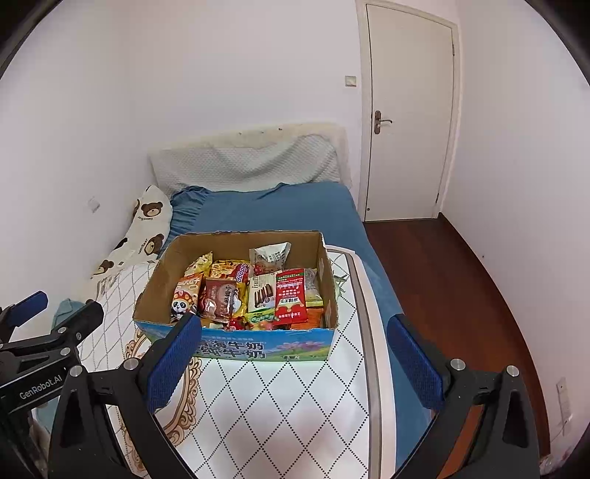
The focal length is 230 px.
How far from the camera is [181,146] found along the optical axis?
1417mm

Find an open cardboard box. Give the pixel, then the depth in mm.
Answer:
[155, 279], 400 mm

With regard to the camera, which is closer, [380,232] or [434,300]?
[434,300]

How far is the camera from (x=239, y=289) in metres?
0.48

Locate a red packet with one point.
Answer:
(291, 294)

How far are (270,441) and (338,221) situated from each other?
3.916 feet

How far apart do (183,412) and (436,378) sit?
0.42 metres

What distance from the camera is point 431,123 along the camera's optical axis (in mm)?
1327

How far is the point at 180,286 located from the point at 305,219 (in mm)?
987

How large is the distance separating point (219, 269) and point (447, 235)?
208.6cm

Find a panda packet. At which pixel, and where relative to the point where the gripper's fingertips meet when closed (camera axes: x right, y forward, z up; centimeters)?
[184,296], offset (-24.0, 31.6, -6.7)

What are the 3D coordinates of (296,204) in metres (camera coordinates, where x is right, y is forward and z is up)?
(0.013, 1.473, 0.292)

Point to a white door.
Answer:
(409, 110)

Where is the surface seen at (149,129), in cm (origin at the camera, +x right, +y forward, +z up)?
(-103.3, 121.5, 85.4)

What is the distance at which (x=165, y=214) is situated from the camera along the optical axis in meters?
1.42

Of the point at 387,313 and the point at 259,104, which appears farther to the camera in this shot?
the point at 259,104

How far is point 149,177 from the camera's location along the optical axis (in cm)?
147.6

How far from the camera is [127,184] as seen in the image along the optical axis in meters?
1.22

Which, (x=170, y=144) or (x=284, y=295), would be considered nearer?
(x=284, y=295)

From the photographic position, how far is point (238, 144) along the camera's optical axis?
146.2cm

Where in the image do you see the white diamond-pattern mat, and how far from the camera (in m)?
(295,397), 0.323 m

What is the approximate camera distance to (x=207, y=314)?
423 millimetres
